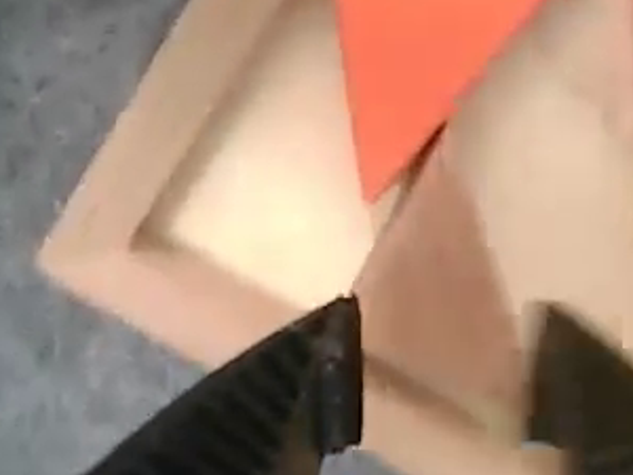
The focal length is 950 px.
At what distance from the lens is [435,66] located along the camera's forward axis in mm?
119

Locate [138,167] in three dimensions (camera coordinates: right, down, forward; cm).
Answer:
(-2.3, -0.9, 13.0)

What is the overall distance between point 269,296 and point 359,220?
0.018 meters

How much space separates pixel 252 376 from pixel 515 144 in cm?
4.9

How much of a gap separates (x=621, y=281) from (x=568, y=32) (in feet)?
0.126

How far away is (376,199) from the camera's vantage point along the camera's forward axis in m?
0.129

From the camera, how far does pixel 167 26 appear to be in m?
0.130

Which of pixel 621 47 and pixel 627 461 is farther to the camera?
pixel 621 47

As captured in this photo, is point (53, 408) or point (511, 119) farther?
point (53, 408)

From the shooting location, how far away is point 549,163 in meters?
0.130

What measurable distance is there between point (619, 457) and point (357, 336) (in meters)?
0.037

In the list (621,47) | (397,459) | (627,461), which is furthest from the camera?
(397,459)

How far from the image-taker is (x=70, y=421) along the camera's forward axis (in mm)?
157

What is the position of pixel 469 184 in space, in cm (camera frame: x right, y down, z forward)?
(2.1, -0.7, 13.2)

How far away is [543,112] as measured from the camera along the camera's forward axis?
12.7 cm

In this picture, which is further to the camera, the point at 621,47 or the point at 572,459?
the point at 621,47

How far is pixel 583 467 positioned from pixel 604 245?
4.8 cm

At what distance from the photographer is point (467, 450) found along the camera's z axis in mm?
144

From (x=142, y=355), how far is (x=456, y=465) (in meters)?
0.051

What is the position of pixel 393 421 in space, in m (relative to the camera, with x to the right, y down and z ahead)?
(0.011, 0.027, 0.143)

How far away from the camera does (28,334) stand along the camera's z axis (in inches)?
5.94

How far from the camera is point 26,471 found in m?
0.161

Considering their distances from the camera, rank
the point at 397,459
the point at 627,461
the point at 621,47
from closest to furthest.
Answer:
the point at 627,461 → the point at 621,47 → the point at 397,459
